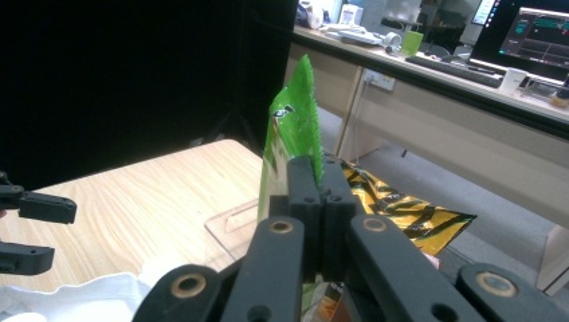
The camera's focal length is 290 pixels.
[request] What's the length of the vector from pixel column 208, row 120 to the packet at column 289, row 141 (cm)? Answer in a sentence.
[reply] The real-world distance between pixel column 208, row 120 and the packet at column 289, row 141 is approximately 147.9 cm.
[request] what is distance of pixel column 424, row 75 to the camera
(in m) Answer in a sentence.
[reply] Pixel column 424, row 75 appears at a camera distance of 0.922 m.
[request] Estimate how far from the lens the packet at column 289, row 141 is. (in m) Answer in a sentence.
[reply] The packet at column 289, row 141 has a depth from the camera of 0.135 m.
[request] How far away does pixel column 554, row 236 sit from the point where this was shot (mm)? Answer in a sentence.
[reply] Relative to the camera, pixel column 554, row 236 sits at a depth of 1489 mm.
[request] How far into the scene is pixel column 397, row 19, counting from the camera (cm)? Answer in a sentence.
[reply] Pixel column 397, row 19 has a depth from the camera of 367.7 cm.
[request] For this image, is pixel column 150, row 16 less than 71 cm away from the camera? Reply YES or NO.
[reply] NO
